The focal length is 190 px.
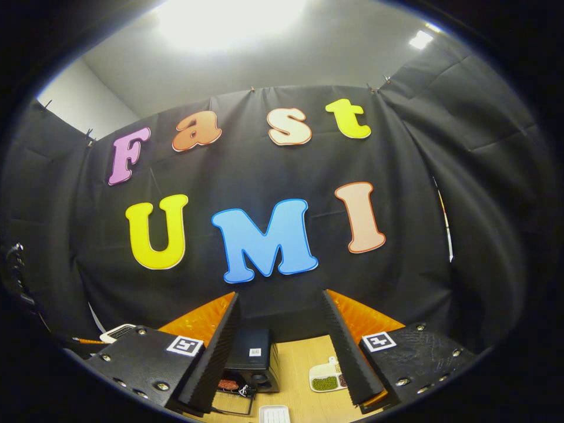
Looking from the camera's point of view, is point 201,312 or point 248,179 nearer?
point 201,312

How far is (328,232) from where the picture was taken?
2.073 feet

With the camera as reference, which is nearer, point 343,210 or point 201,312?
point 201,312

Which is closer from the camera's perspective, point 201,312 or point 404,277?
point 201,312

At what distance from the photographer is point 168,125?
67.8 centimetres

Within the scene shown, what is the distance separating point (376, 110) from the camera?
72.5 cm

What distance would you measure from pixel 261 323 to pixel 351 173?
0.712m

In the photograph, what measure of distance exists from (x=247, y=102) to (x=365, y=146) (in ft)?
1.869

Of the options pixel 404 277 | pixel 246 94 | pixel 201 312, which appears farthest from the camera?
pixel 246 94

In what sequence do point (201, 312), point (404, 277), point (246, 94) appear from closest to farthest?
point (201, 312)
point (404, 277)
point (246, 94)

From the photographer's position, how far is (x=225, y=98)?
726 mm

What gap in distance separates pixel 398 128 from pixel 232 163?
2.451 ft

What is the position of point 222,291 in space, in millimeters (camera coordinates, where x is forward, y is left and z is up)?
(583, 205, -316)

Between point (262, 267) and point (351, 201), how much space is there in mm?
408

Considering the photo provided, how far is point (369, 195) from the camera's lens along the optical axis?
2.147 feet

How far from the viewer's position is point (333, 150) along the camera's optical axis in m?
0.677

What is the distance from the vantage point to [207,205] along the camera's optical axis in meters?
0.626

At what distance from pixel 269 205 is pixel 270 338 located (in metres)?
0.480

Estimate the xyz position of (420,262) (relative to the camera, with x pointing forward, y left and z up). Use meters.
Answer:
(0.575, -0.553, -0.224)

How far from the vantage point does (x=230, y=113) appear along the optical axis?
2.302 ft

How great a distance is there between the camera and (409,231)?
1.996 feet

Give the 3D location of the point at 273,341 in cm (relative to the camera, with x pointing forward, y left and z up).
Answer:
(44.5, 2.1, -44.9)

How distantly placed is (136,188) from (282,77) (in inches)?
44.71
